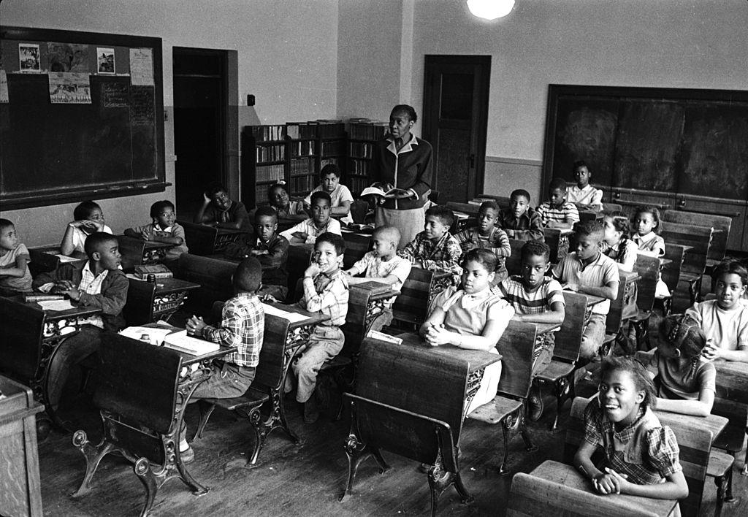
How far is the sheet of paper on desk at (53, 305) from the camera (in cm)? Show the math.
Edge pixels: (40, 306), (72, 305)
True size ≈ 17.1 cm
Apparent size = √((72 - 40)² + (306 - 305)²) = 32 px
Focal length ≈ 790 px
Distance from the camera = focal length · true size / apparent size = 790 · 17.1 / 32 = 422.2 cm
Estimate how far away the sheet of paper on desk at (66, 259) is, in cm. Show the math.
Edge pixels: (55, 255), (78, 260)
True size ≈ 16.5 cm
Apparent size = √((78 - 55)² + (260 - 255)²) = 24 px
Distance from the camera = focal length · true size / apparent size = 790 · 16.5 / 24 = 543.1 cm
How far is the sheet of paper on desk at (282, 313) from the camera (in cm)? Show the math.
Edge pixels: (261, 303), (310, 318)
True size ≈ 26.7 cm
Apparent size = √((310 - 261)² + (318 - 303)²) = 51 px
Distance from the camera = focal length · true size / apparent size = 790 · 26.7 / 51 = 413.6 cm
